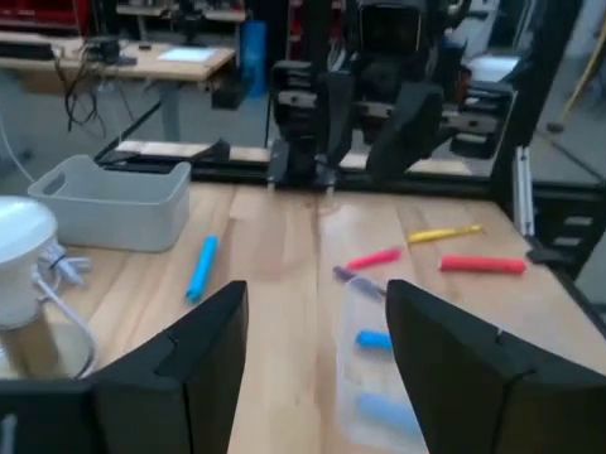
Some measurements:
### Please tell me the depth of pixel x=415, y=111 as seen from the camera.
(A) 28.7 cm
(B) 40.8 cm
(A)

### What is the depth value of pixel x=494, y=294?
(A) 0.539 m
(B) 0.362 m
(A)

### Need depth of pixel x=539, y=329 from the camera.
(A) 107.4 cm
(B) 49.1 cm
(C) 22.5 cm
(B)

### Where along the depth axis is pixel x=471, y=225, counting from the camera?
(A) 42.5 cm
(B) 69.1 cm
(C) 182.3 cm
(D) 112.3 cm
(B)

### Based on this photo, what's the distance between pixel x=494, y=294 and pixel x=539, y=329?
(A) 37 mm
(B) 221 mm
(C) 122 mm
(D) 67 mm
(D)

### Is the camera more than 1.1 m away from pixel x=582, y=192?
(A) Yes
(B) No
(B)

